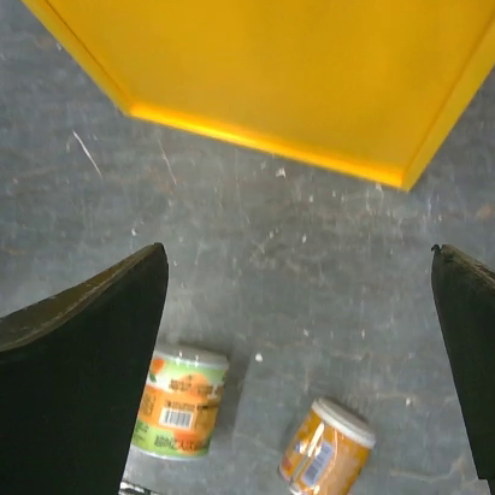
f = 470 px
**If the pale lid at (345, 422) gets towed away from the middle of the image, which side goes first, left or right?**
Right.

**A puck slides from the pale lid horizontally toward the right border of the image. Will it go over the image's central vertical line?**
No.

